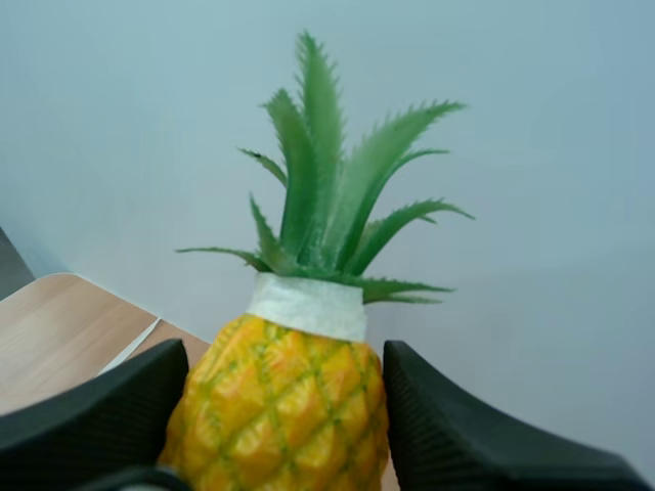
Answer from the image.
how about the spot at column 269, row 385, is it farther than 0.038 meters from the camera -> Yes.
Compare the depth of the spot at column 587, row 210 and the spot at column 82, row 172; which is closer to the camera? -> The spot at column 587, row 210.
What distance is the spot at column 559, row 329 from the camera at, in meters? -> 0.255 meters.
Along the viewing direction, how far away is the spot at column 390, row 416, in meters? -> 0.105 meters.
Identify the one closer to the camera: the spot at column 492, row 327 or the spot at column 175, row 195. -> The spot at column 492, row 327.
